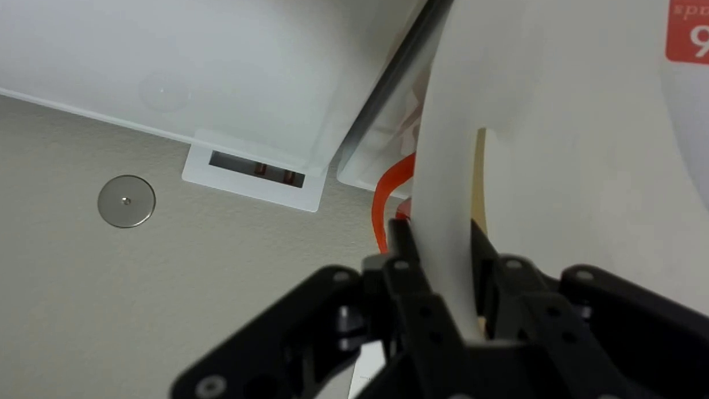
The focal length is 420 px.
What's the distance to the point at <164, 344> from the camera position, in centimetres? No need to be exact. 84 cm
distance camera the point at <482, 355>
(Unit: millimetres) 91 mm
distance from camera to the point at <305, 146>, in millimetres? 623 mm
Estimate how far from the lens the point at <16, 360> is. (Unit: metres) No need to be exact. 0.80 m
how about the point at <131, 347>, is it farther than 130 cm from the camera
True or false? False
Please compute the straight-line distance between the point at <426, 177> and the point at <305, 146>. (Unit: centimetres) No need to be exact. 49 cm
